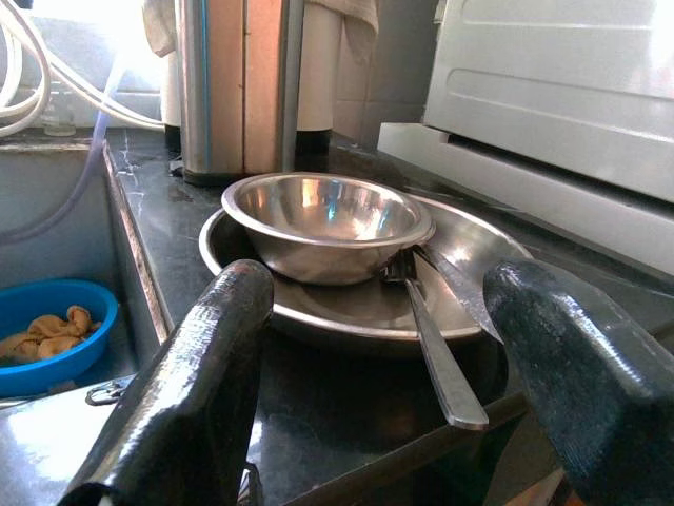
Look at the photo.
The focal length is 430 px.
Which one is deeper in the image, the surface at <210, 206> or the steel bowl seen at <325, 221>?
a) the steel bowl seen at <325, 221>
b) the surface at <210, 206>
b
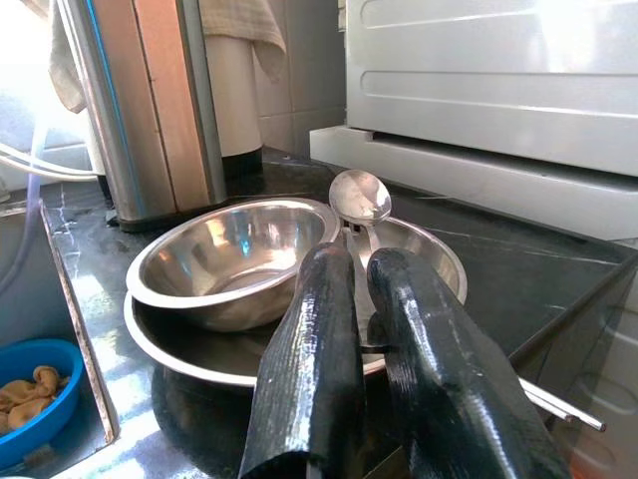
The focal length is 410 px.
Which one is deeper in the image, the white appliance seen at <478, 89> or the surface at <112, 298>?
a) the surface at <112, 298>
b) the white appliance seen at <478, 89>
b
